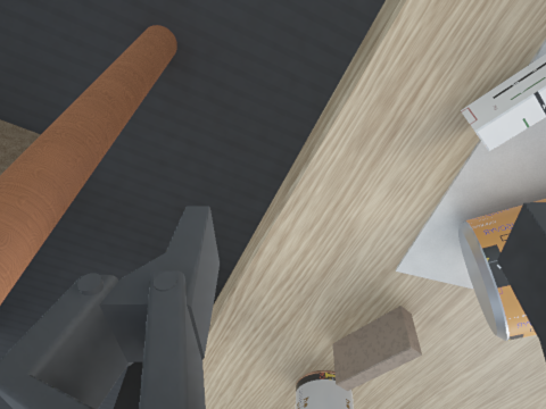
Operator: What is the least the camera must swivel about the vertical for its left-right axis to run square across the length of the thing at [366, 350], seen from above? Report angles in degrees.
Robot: 40°
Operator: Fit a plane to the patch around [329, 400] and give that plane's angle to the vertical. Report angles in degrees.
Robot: 0°
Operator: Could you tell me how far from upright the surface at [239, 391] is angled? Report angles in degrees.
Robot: 90°
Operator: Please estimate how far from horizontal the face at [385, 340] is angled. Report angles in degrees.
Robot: 90°
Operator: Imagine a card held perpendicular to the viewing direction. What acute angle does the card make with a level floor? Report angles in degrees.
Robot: 38°
